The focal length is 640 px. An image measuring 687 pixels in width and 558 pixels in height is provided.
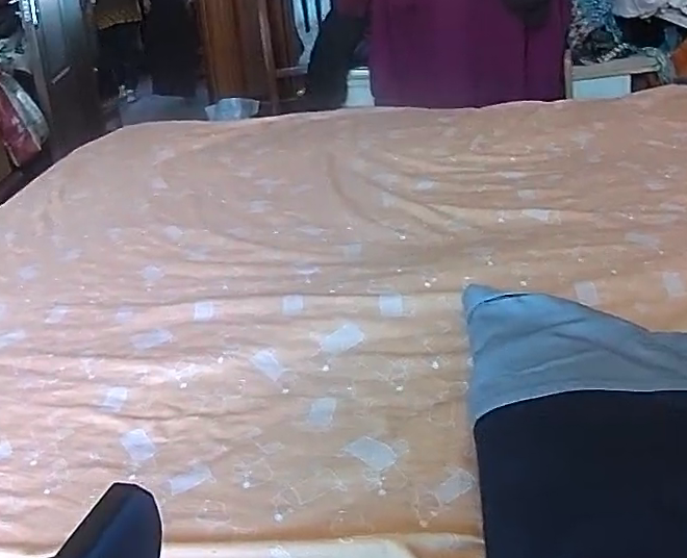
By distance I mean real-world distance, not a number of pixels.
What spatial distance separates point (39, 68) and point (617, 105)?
214.0 cm

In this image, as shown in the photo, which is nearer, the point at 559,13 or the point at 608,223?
the point at 608,223

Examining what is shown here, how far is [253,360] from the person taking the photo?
0.59 meters

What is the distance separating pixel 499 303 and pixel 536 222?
0.27 m

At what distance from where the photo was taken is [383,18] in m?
1.59

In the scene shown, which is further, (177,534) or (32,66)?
(32,66)

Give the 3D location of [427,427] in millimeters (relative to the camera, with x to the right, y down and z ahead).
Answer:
(64, 116, 486)

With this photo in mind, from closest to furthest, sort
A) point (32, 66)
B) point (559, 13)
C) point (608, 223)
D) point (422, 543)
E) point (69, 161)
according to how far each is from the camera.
1. point (422, 543)
2. point (608, 223)
3. point (69, 161)
4. point (559, 13)
5. point (32, 66)

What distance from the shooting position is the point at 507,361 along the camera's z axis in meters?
0.49

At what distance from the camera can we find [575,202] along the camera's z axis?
0.83 meters

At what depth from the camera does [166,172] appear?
3.695 ft

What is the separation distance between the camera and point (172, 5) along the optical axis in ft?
9.86

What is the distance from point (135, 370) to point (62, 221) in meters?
0.48

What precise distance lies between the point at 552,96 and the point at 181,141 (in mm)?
971

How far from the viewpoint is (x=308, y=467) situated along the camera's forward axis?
1.516ft

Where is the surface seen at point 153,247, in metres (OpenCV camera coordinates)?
(-0.261, -0.044, 0.849)

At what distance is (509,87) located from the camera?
1592 mm

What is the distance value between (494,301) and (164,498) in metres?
0.33

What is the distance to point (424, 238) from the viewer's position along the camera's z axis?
0.78 m

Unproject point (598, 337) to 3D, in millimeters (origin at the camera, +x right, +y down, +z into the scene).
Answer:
(210, 48, 497)

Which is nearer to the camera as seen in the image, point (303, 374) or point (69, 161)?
point (303, 374)

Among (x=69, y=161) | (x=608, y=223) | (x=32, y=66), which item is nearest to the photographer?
(x=608, y=223)

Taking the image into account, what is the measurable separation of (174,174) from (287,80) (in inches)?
47.42
